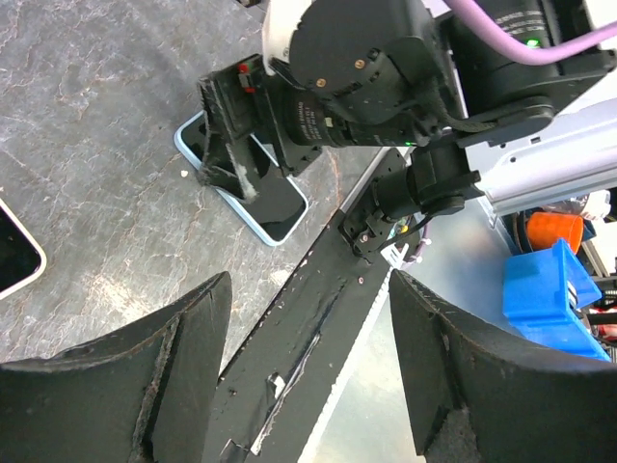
What's the straight-line gap from fingertip to the phone near <273, 216>? [mm] Leave out the unit.
262
What's the straight-line gap from fingertip to the light blue case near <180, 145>? [mm] Leave out the unit.
258
